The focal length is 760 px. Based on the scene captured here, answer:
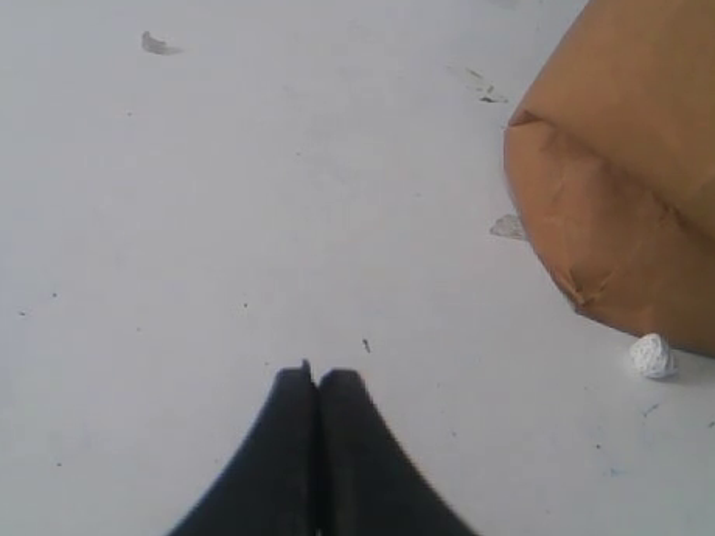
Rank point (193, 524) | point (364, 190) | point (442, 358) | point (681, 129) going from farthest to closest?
point (364, 190) → point (442, 358) → point (681, 129) → point (193, 524)

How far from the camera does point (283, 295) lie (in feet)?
1.115

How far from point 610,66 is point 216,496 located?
286mm

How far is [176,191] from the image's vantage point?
0.379 meters

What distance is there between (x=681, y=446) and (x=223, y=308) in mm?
195

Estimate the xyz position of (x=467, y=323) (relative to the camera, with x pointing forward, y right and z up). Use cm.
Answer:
(35.1, 4.9, -2.5)

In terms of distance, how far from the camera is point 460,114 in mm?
495

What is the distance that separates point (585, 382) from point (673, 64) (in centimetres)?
13.5

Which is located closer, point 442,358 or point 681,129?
point 681,129

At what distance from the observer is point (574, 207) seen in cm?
37.1

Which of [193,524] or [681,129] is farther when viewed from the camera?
[681,129]

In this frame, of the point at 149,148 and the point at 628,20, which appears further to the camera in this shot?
the point at 149,148

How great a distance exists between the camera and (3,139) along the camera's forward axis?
38.2 centimetres

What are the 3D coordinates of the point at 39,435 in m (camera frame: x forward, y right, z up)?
(0.265, -0.110, -0.058)

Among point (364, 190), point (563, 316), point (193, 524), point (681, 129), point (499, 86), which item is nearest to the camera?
point (193, 524)

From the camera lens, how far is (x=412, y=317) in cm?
34.6

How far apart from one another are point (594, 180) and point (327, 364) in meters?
0.153

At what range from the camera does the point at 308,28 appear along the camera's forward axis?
54.6 cm

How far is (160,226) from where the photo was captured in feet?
1.171

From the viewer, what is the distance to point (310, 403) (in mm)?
104

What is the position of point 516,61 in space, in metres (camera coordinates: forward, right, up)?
(0.569, 0.118, 0.153)

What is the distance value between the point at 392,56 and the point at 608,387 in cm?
29.3

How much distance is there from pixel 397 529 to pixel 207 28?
492 mm
